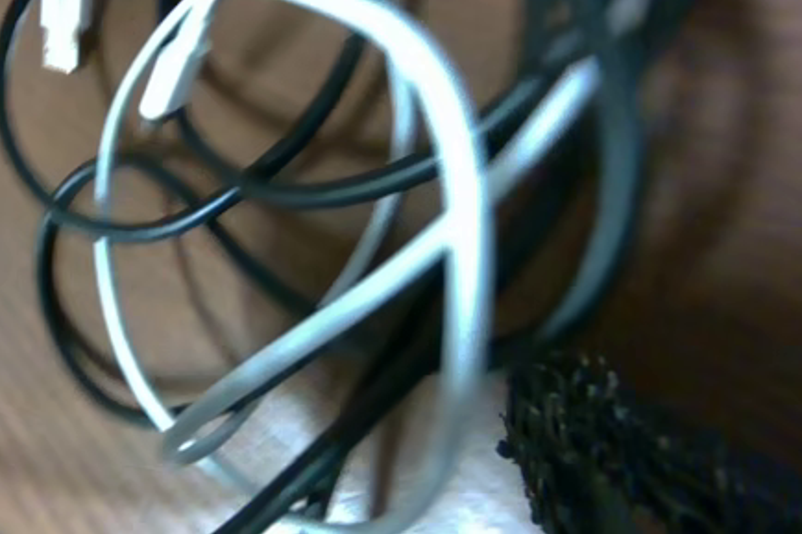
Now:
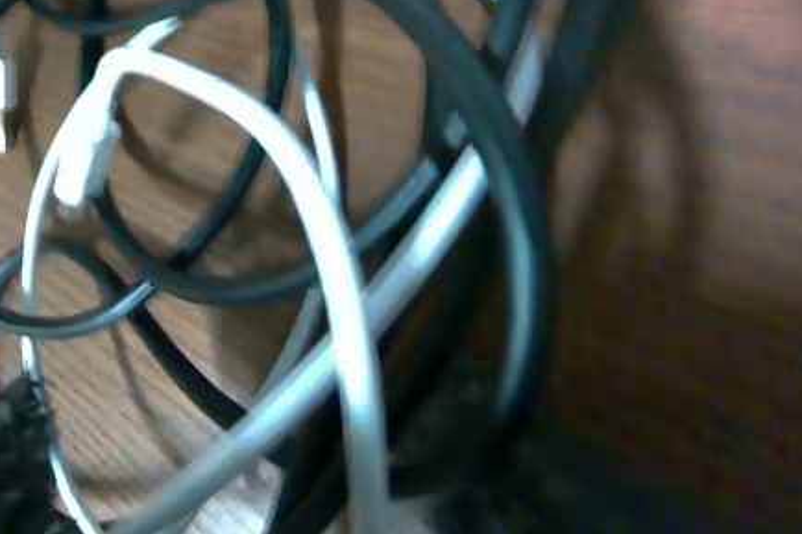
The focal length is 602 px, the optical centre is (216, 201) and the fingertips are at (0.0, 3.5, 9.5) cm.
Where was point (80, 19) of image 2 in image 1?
out of view
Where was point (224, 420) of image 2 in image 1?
[299, 313]
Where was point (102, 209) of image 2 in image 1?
[182, 123]
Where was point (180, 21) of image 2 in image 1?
out of view
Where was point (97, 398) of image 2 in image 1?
[158, 305]
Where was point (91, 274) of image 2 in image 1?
[162, 189]
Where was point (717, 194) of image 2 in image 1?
[779, 135]
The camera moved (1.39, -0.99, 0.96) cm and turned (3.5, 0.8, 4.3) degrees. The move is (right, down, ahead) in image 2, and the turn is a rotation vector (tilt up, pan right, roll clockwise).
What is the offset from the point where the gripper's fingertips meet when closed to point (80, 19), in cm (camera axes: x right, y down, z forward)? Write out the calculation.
Match in image 1: out of view, so can't triangulate
Estimated depth ≈ 15.4 cm
Right of the camera = (x - centre x) * depth / focal length = (80 - 216) * 15.4 / 602 = -3.5 cm
Down from the camera = (y - centre y) * depth / focal length = (19 - 201) * 15.4 / 602 = -4.7 cm
Offset = (right, down, depth) - fingertips = (-3.5, -4.7, 15.4) - (0.0, 3.5, 9.5) = (-3.5, -8.2, 5.9) cm
Would the fingertips close on that exact spot? no
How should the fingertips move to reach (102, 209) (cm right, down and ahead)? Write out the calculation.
Match in image 1: (182, 123)
Lens distortion: small
Corrected for the turn = (182, 123) rotated by (-3.5, -0.8, -4.3) degrees = (169, 163)
Shift in x = 169 - 102 = 67 px
Pixels from centre = 169 - 216 = -47 px
Depth = (focal length * move right - pixels from centre * move ahead) / shift = (602 * 1.39 - (-47) * 0.96) / 67 = (836.78 - (-45.12)) / 67 = 881.9 / 67 = 13.2 cm
Right of the camera = (x - centre x) * depth / focal length = (102 - 216) * 13.2 / 602 = -2.5 cm
Down from the camera = (y - centre y) * depth / focal length = (209 - 201) * 13.2 / 602 = 0.2 cm
Offset = (right, down, depth) - fingertips = (-2.5, 0.2, 13.2) - (0.0, 3.5, 9.5) = (-2.5, -3.3, 3.7) cm
Would the fingertips close on that exact spot? no
